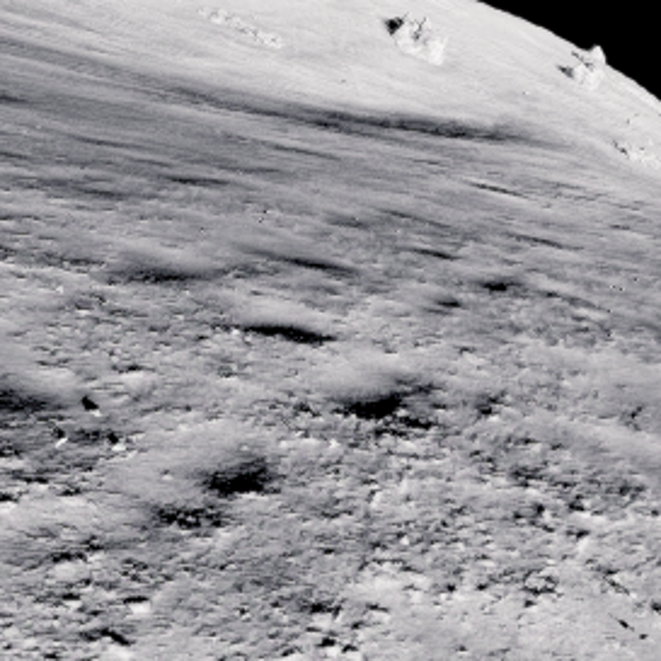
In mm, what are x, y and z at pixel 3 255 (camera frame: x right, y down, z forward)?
(-2252, -571, 5680)

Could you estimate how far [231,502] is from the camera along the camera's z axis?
3.64 m

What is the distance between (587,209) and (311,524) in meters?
16.7

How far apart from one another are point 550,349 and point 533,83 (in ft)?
245

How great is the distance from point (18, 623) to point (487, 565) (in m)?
1.94

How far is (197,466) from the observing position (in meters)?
3.83

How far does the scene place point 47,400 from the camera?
4032mm

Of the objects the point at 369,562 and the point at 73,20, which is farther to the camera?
the point at 73,20

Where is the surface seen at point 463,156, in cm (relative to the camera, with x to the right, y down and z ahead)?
(440, -575, 2446)

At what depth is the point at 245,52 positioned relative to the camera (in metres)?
48.7

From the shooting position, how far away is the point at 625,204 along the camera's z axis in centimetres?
2179

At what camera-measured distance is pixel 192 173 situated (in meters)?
10.5

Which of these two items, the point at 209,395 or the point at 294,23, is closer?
the point at 209,395

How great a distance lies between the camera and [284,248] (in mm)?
7813

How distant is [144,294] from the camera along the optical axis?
18.6ft

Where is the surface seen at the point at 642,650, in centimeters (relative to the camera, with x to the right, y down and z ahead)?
(134, 132, 341)

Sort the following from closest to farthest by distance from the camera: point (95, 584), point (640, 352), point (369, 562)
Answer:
point (95, 584)
point (369, 562)
point (640, 352)

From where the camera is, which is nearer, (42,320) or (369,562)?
(369,562)

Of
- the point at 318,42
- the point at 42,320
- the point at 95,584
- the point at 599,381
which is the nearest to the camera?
the point at 95,584

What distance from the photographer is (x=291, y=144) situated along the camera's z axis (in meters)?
17.1

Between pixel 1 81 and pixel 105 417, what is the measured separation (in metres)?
14.3

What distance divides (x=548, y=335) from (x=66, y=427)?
15.9ft

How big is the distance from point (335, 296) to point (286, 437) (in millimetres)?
2638
